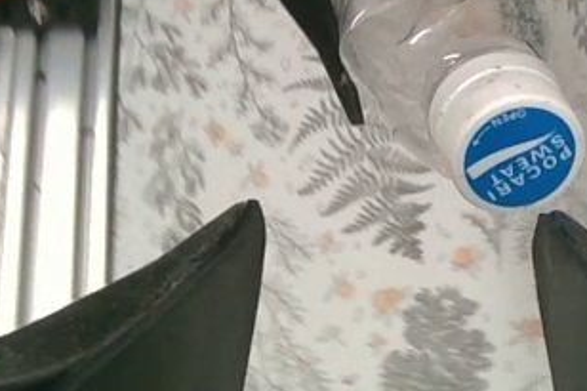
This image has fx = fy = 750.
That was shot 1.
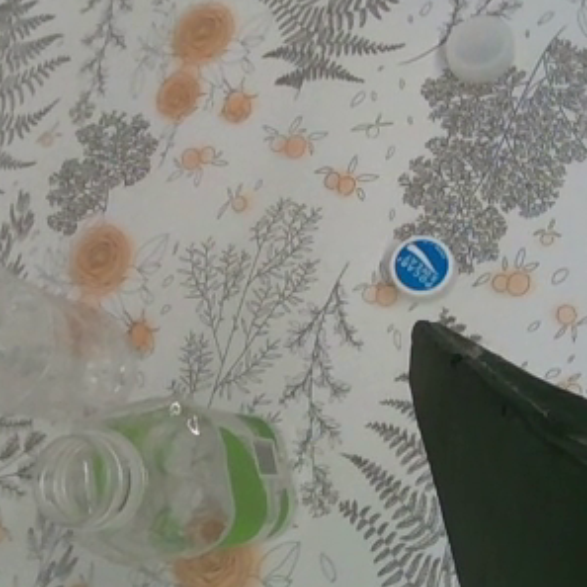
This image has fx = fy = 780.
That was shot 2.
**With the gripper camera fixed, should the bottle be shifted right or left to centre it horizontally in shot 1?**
left

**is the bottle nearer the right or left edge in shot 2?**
left

